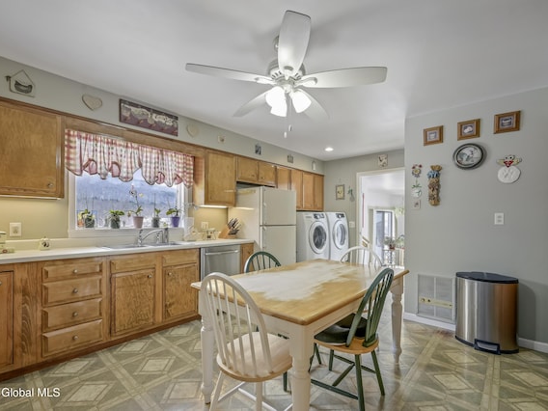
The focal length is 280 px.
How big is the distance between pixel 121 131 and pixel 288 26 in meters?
2.22

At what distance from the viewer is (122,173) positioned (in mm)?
2934

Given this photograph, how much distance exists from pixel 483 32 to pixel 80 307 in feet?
11.8

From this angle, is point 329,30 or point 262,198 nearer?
point 329,30

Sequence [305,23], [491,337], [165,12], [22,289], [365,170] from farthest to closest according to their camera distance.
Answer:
[365,170], [491,337], [22,289], [165,12], [305,23]

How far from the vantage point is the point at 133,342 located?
260 cm

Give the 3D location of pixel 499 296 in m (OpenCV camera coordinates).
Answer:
(2.02, 0.82, 2.50)

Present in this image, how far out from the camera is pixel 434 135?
3.16 meters

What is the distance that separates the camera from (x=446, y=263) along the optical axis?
3072 millimetres

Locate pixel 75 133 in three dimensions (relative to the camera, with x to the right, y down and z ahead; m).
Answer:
(-1.86, -0.67, 2.59)

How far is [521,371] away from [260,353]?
7.07 feet

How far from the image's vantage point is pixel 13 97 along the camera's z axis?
7.25ft

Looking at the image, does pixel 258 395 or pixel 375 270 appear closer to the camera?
pixel 258 395

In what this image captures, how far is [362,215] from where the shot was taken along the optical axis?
214 inches

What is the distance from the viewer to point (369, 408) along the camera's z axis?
5.66 ft

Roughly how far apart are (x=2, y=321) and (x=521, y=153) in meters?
4.53

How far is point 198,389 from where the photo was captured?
6.29 feet

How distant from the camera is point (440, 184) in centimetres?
312

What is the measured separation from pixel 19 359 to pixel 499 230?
424cm

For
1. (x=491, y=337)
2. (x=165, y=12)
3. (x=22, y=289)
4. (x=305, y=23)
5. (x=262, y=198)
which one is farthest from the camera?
(x=262, y=198)

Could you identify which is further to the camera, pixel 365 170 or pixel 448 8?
pixel 365 170

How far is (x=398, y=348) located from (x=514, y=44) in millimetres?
2399

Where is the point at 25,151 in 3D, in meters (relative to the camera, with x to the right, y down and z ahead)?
(-2.04, -0.44, 2.26)
